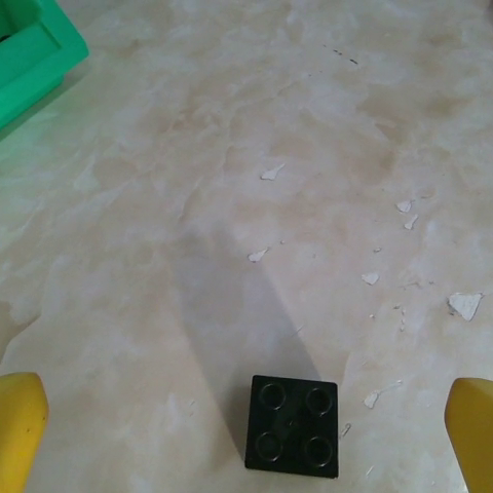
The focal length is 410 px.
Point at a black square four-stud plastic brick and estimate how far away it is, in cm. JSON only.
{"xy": [293, 413], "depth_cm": 14.2}
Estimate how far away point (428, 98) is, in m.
0.251
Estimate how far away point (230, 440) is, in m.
0.157
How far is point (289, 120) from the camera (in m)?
0.244
